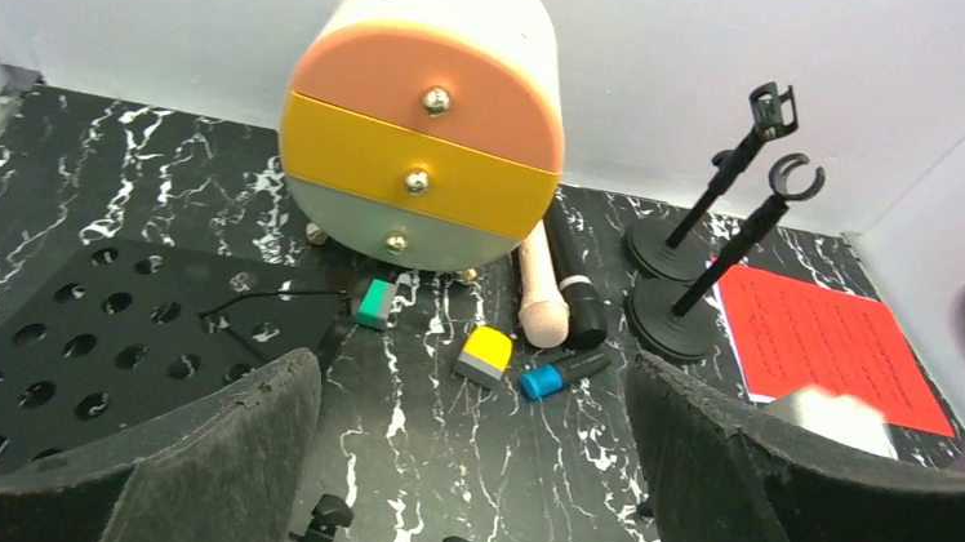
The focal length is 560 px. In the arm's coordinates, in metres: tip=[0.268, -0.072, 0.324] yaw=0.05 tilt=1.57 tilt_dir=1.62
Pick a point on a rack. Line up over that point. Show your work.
Rack: pixel (85, 356)
Where the gripper would land: below the image
Offset right in the image ≈ -0.204 m
Offset up in the image ≈ 0.141 m
Image right, in the arm's axes = (cos(yaw), sin(yaw)) = (cos(0.05), sin(0.05)) = (0.999, 0.050)
Image up, in the arm's axes = (-sin(yaw), cos(yaw)) = (-0.050, 0.999)
Move = offset right * image right + offset up * image up = -0.204 * (0.999, 0.050) + 0.141 * (-0.050, 0.999) = (-0.211, 0.131) m
New position = tip + move = (0.268, -0.072) + (-0.211, 0.131) = (0.057, 0.059) m
Length of the move = sqrt((-0.211)^2 + 0.131^2) = 0.248 m
Lined up before the move (within 0.02 m)? 0.248 >= 0.02, so no
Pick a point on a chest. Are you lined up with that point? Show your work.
Chest: pixel (421, 137)
Where the gripper would land: below the image
Offset right in the image ≈ -0.003 m
Offset up in the image ≈ 0.280 m
Image right, in the arm's axes = (cos(yaw), sin(yaw)) = (cos(0.05), sin(0.05)) = (0.999, 0.050)
Image up, in the arm's axes = (-sin(yaw), cos(yaw)) = (-0.050, 0.999)
Move = offset right * image right + offset up * image up = -0.003 * (0.999, 0.050) + 0.280 * (-0.050, 0.999) = (-0.017, 0.280) m
New position = tip + move = (0.268, -0.072) + (-0.017, 0.280) = (0.251, 0.208) m
Length of the move = sqrt((-0.017)^2 + 0.280^2) = 0.281 m
Lined up (within 0.02 m)? 0.281 >= 0.02, so no
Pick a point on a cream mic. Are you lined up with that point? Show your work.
Cream mic: pixel (541, 292)
Where the gripper would land: below the image
Offset right in the image ≈ 0.153 m
Offset up in the image ≈ 0.280 m
Image right, in the arm's axes = (cos(yaw), sin(yaw)) = (cos(0.05), sin(0.05)) = (0.999, 0.050)
Image up, in the arm's axes = (-sin(yaw), cos(yaw)) = (-0.050, 0.999)
Move = offset right * image right + offset up * image up = 0.153 * (0.999, 0.050) + 0.280 * (-0.050, 0.999) = (0.139, 0.287) m
New position = tip + move = (0.268, -0.072) + (0.139, 0.287) = (0.407, 0.215) m
Length of the move = sqrt(0.139^2 + 0.287^2) = 0.319 m
Lined up (within 0.02 m)? 0.319 >= 0.02, so no
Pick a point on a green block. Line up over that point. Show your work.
Green block: pixel (374, 302)
Where the gripper would land: below the image
Offset right in the image ≈ -0.005 m
Offset up in the image ≈ 0.242 m
Image right, in the arm's axes = (cos(yaw), sin(yaw)) = (cos(0.05), sin(0.05)) = (0.999, 0.050)
Image up, in the arm's axes = (-sin(yaw), cos(yaw)) = (-0.050, 0.999)
Move = offset right * image right + offset up * image up = -0.005 * (0.999, 0.050) + 0.242 * (-0.050, 0.999) = (-0.017, 0.242) m
New position = tip + move = (0.268, -0.072) + (-0.017, 0.242) = (0.251, 0.170) m
Length of the move = sqrt((-0.017)^2 + 0.242^2) = 0.243 m
Lined up before the move (within 0.02 m)? 0.243 >= 0.02, so no
